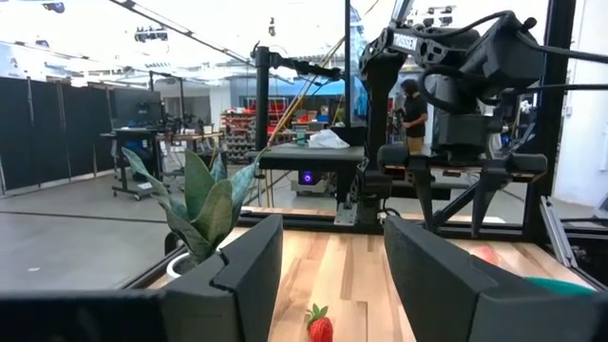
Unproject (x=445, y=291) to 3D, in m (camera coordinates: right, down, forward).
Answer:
(0.031, 0.027, 0.069)

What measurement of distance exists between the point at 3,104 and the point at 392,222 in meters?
5.04

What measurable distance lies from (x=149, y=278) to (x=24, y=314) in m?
0.51

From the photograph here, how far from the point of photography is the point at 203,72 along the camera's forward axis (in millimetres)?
4617

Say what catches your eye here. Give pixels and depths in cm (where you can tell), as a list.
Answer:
- strawberry (319, 326)
- potted plant (205, 214): 32.3 cm

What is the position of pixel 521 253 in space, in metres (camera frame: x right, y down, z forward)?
(0.379, 0.142, 0.542)

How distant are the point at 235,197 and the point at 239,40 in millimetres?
4616

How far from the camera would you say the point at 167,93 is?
4525mm

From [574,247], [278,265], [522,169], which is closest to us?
[278,265]

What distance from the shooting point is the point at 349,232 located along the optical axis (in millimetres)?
690

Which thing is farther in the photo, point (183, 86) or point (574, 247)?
point (183, 86)

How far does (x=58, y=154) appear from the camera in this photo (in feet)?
13.21

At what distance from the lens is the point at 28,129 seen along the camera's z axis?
376.8 cm

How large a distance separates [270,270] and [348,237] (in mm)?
602

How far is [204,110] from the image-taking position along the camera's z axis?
459.2 cm

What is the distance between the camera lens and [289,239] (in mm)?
665

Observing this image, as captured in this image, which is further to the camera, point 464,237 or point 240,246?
point 464,237

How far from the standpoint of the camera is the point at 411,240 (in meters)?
0.08
